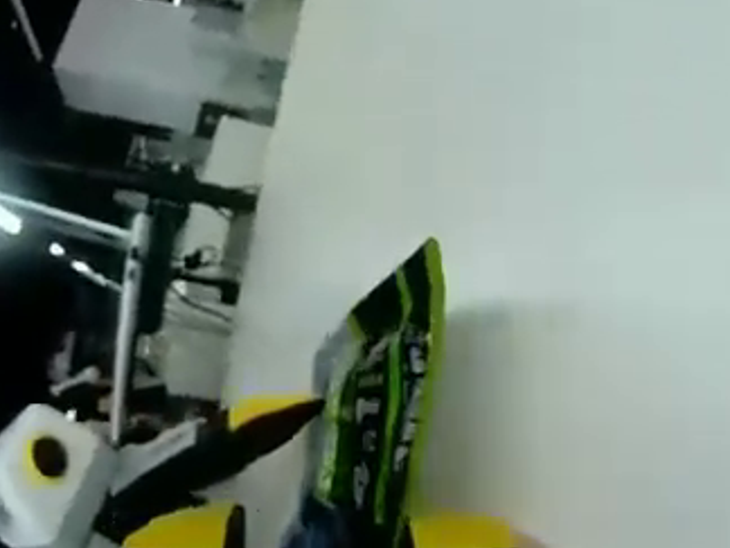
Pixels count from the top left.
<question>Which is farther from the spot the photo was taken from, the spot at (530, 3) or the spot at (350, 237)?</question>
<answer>spot at (350, 237)</answer>
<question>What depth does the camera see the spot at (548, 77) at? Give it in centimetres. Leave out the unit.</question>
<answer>12</answer>
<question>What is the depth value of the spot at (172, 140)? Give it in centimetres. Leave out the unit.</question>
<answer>462</answer>
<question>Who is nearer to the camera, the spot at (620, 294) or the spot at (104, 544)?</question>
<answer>spot at (620, 294)</answer>
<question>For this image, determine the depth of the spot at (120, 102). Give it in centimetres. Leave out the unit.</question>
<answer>407</answer>
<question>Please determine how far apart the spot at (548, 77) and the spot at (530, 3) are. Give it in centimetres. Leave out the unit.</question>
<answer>4</answer>
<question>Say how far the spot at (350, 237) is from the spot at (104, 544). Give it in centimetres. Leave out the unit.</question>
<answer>21</answer>
